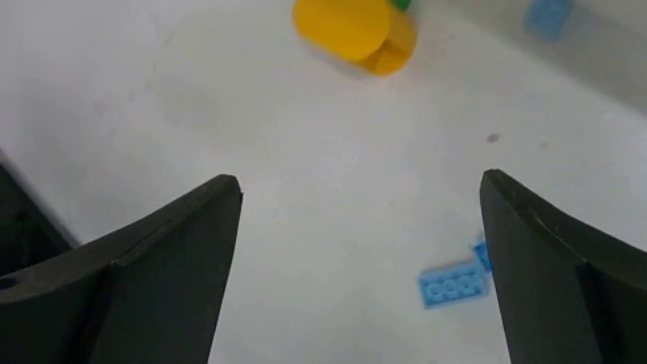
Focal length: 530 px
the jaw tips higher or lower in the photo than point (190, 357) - Higher.
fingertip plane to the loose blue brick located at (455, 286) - 1.6 centimetres.
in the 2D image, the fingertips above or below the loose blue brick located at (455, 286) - Above.
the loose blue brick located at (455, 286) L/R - Right.
